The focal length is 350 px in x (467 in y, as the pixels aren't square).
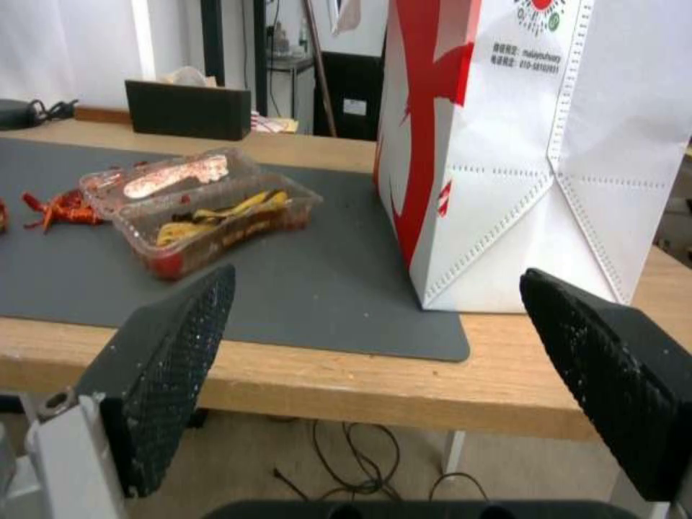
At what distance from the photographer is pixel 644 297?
1.178 ft

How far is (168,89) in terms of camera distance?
70.2 cm

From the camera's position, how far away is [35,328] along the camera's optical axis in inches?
10.18

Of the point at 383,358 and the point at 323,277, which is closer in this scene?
the point at 383,358

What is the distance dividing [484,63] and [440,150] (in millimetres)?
54

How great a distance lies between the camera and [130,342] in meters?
0.083

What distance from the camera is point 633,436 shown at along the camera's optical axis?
0.253 feet

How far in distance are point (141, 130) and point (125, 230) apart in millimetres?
498

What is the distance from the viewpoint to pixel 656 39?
0.822 ft

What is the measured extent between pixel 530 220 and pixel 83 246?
427 millimetres

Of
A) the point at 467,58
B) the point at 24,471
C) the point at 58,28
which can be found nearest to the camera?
the point at 24,471

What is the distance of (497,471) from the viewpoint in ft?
4.227

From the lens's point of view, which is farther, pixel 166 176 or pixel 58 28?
pixel 58 28

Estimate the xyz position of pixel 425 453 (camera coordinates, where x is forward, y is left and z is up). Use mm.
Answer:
(1342, -300, -558)

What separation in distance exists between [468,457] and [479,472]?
0.056 meters

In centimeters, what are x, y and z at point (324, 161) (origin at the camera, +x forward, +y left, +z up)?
(68.4, 4.5, 14.4)

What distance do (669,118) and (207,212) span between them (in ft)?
1.339

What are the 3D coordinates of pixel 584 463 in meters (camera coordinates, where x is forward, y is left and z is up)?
(1.308, -0.891, -0.575)

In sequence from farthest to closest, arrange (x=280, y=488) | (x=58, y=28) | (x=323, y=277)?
(x=280, y=488), (x=58, y=28), (x=323, y=277)

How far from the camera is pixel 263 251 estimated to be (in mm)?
370

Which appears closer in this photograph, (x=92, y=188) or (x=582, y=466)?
(x=92, y=188)

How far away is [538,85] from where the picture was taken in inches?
10.15
